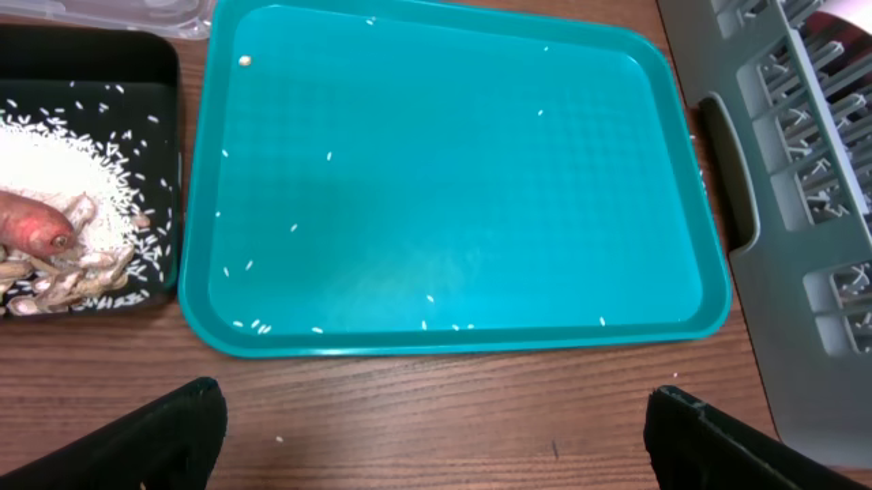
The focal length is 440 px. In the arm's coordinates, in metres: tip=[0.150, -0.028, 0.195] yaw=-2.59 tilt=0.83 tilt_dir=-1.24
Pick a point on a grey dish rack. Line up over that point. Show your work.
Grey dish rack: at (767, 76)
Going straight down, the gripper lands at: (358, 402)
Offset right in the image ≈ 0.315 m
Offset up in the image ≈ 0.263 m
Image right, in the arm's axes = (cos(yaw), sin(yaw)) = (cos(-2.59), sin(-2.59)) = (-0.852, -0.524)
Image up, in the arm's axes = (-sin(yaw), cos(yaw)) = (0.524, -0.852)
Move = offset right · image right + offset up · image up = 0.315 · (-0.852, -0.524) + 0.263 · (0.524, -0.852) = (-0.131, -0.389) m
Target = tip + move = (0.150, -0.028) + (-0.131, -0.389) = (0.019, -0.417) m
Length of the move = √((-0.131)² + (-0.389)²) = 0.410 m
Already lined up (within 0.02 m)? 0.410 ≥ 0.02, so no
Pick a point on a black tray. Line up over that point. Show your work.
Black tray: at (52, 56)
Going straight down, the gripper lands at: (358, 402)
Offset right in the image ≈ -0.217 m
Offset up in the image ≈ 0.211 m
Image right, in the arm's axes = (cos(yaw), sin(yaw)) = (cos(-2.59), sin(-2.59)) = (-0.852, -0.524)
Image up, in the arm's axes = (-sin(yaw), cos(yaw)) = (0.524, -0.852)
Move = offset right · image right + offset up · image up = -0.217 · (-0.852, -0.524) + 0.211 · (0.524, -0.852) = (0.295, -0.066) m
Target = tip + move = (0.150, -0.028) + (0.295, -0.066) = (0.445, -0.094) m
Length of the move = √(0.295² + (-0.066)²) = 0.302 m
Already lined up (within 0.02 m)? 0.302 ≥ 0.02, so no
